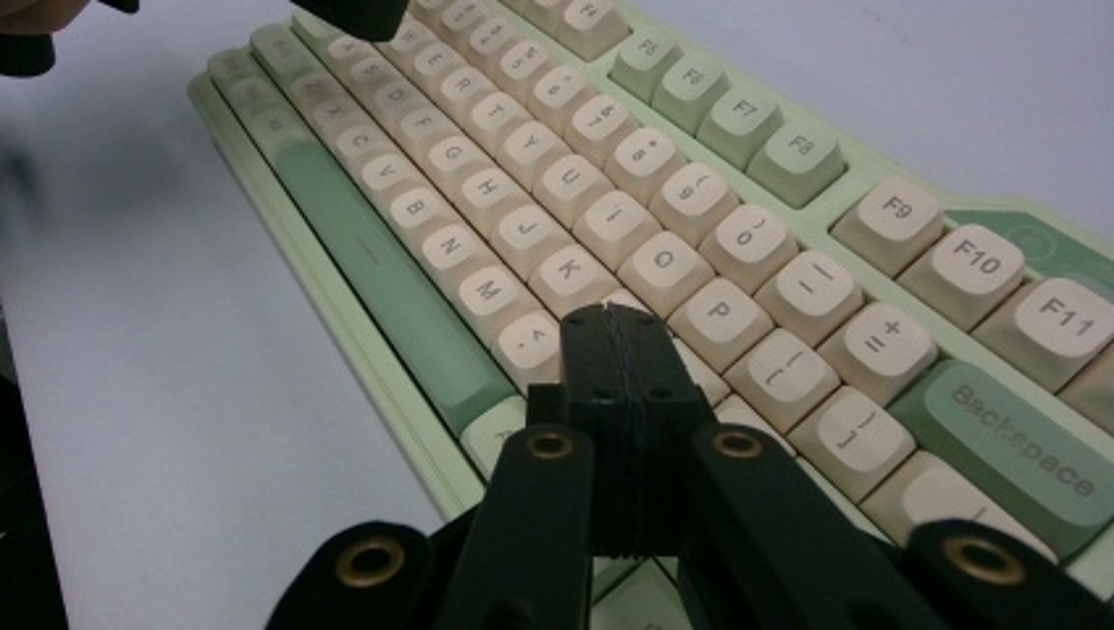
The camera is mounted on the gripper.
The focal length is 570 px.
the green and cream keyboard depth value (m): 0.171
